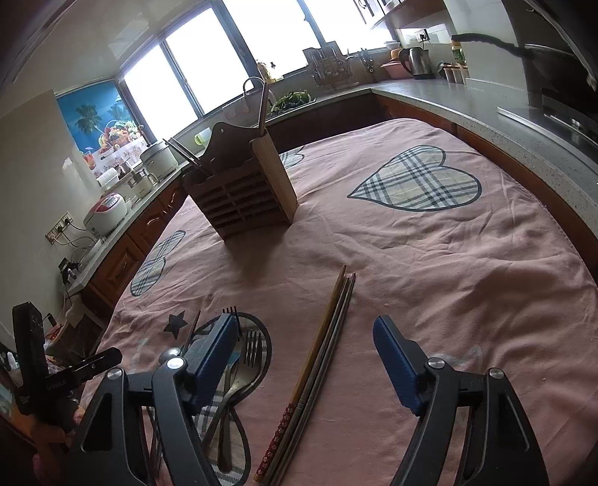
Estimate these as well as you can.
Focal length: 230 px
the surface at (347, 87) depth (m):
1.35
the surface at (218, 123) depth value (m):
0.31
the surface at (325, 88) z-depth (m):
1.38
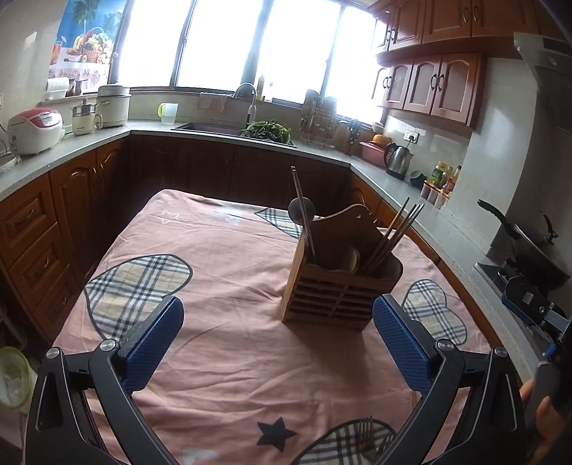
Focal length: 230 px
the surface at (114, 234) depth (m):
1.21
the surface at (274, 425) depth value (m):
0.20
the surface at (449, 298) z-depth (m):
0.47
